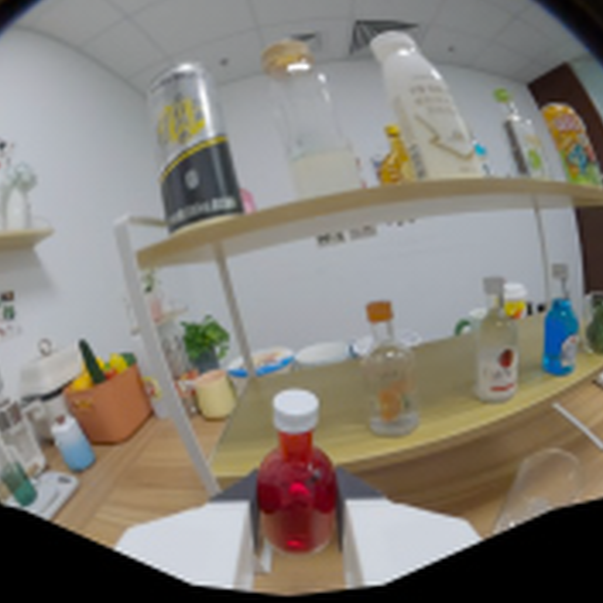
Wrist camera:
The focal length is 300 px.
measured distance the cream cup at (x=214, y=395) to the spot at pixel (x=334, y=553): 42.8 cm
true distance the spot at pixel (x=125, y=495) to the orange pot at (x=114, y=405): 23.2 cm
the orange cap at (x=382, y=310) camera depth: 19.3 cm
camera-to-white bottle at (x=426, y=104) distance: 15.9 cm
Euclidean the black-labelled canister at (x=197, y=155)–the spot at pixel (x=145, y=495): 48.6 cm
